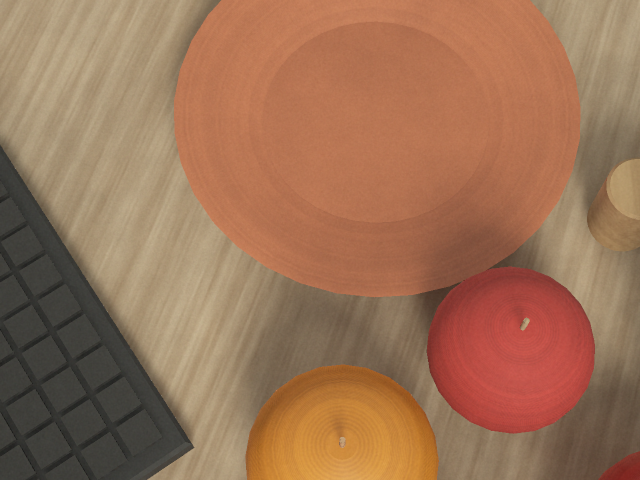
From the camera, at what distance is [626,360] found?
51.2cm

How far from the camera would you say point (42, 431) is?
1.594 feet

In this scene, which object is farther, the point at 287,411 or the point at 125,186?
the point at 125,186

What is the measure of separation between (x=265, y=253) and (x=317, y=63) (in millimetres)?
121

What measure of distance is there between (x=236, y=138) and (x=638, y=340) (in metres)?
0.230

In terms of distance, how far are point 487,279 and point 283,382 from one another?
0.380ft

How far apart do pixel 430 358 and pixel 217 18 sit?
225 mm

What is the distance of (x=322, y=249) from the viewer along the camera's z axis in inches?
20.56

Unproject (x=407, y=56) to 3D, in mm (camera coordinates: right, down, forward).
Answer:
(48, -101, 572)

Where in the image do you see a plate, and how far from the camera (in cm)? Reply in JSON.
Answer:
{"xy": [377, 135], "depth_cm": 55.5}

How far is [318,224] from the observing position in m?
0.533

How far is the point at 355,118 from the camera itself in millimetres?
559

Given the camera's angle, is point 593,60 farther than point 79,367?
Yes

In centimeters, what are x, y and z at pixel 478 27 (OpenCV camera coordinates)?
(8.7, -11.7, 57.1)

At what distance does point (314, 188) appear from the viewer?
54.4cm

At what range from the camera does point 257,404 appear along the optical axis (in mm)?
506

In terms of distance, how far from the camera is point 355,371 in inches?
17.65
